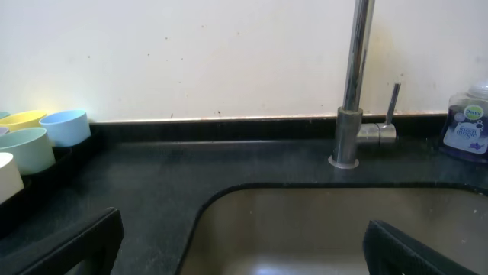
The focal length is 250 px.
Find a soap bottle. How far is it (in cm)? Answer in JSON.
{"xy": [466, 121], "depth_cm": 39.9}
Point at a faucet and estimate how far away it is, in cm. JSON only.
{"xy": [354, 76], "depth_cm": 36.0}
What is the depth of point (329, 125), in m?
0.491
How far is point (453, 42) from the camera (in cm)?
42.7
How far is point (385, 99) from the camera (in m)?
0.476
